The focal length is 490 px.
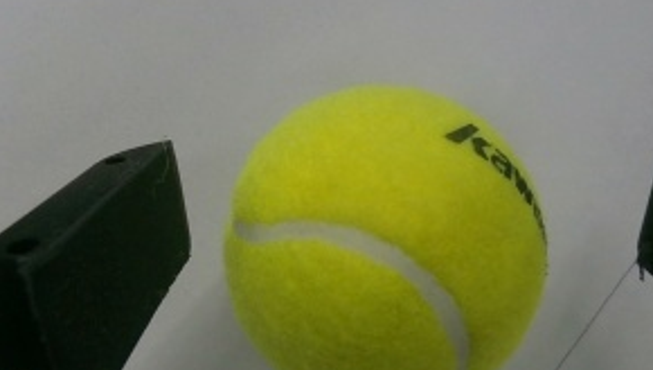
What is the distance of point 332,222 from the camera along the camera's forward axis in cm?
7.4

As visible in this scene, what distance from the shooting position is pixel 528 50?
0.150 metres

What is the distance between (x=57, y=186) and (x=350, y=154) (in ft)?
0.328

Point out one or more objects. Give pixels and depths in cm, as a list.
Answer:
- tennis ball (386, 247): 7.2 cm
- white table (131, 25): 15.4 cm

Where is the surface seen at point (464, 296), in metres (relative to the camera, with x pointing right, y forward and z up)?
(0.022, 0.074, -0.017)

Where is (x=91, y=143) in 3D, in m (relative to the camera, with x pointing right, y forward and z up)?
(-0.065, 0.144, 0.011)

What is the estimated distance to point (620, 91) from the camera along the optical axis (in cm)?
14.7

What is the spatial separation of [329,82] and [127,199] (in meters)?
0.083

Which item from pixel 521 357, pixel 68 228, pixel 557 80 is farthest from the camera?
pixel 557 80

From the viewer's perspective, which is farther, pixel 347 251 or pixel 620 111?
pixel 620 111

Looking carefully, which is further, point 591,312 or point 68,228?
point 591,312

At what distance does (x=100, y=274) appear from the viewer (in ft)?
0.235

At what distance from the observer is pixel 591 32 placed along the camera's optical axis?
5.99 inches

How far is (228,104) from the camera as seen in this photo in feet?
0.481

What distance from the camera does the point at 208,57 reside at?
15.1 cm

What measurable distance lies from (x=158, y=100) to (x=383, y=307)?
0.337ft

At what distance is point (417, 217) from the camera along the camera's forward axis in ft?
0.238

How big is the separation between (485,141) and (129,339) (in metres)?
0.066
